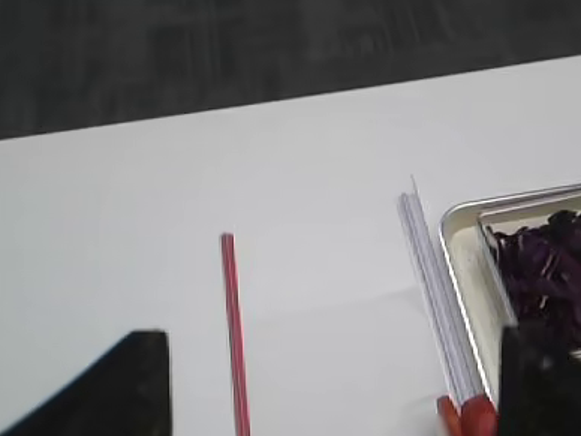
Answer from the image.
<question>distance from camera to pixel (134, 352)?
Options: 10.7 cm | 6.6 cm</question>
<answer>10.7 cm</answer>
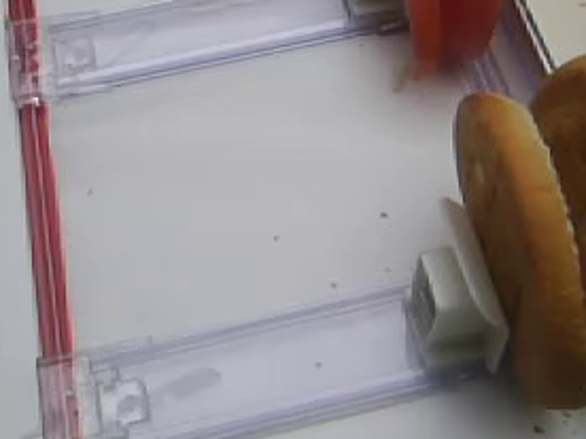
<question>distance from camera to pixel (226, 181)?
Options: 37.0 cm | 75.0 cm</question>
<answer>37.0 cm</answer>
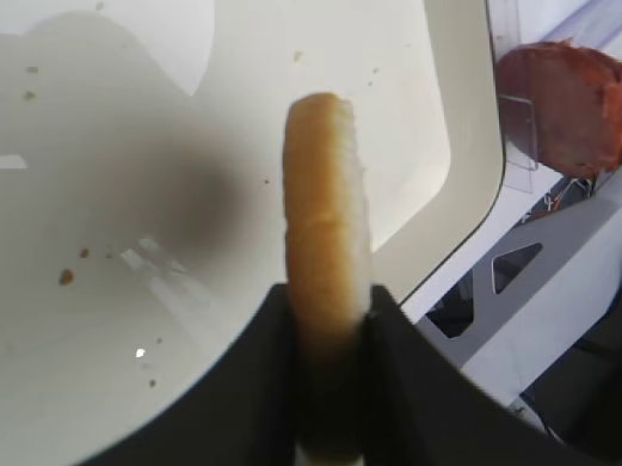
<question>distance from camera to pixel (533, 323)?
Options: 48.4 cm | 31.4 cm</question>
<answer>48.4 cm</answer>
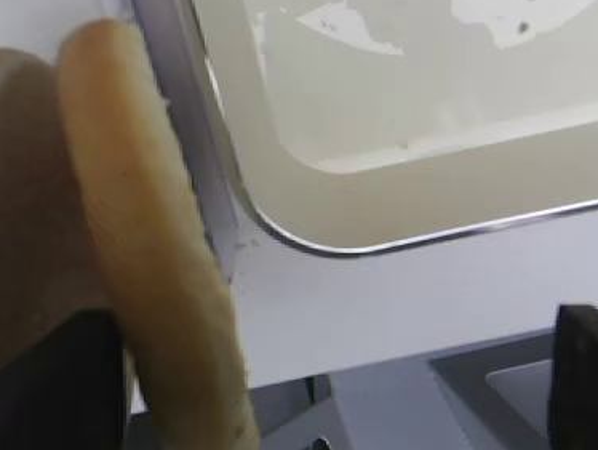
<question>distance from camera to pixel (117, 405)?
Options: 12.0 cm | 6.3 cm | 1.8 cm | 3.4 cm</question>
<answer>12.0 cm</answer>
